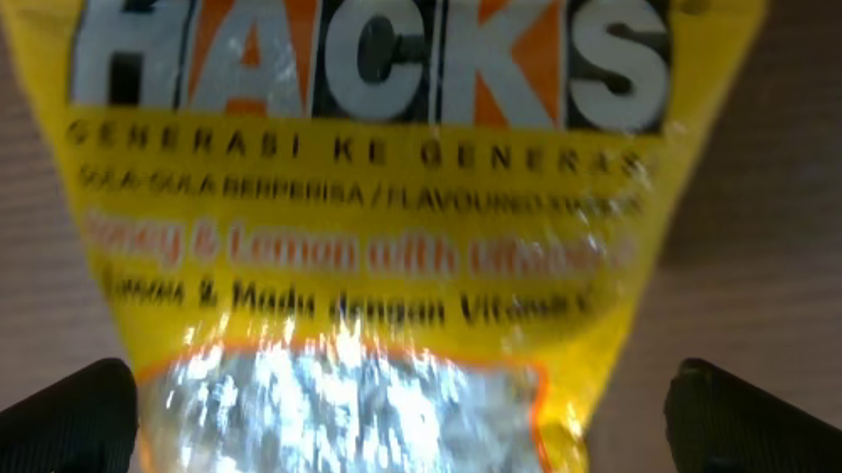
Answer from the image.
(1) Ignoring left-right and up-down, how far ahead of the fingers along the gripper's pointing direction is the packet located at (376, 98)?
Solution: 0.005 m or so.
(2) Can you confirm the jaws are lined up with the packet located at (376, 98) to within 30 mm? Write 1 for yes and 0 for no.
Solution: 0
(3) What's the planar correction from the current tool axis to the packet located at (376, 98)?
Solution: Shift 0.003 m to the left and 0.052 m up.
